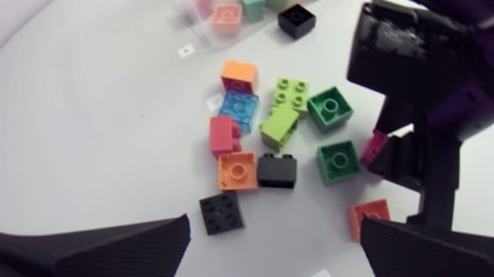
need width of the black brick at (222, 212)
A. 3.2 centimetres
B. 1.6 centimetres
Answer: A
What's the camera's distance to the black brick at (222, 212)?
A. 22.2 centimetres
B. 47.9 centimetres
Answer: A
